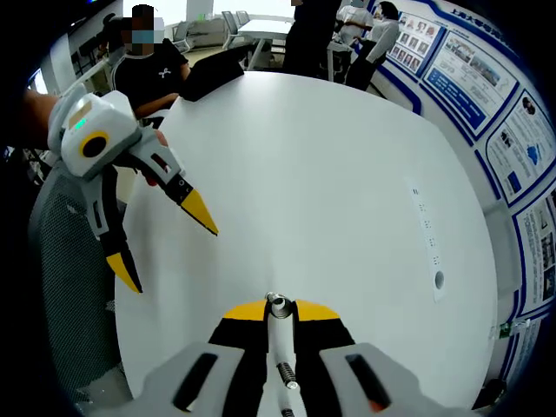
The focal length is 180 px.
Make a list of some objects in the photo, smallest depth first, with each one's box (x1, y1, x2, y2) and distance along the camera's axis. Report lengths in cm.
- white table: [116, 72, 497, 407]; 29.7 cm
- black laptop: [180, 45, 251, 102]; 34.2 cm

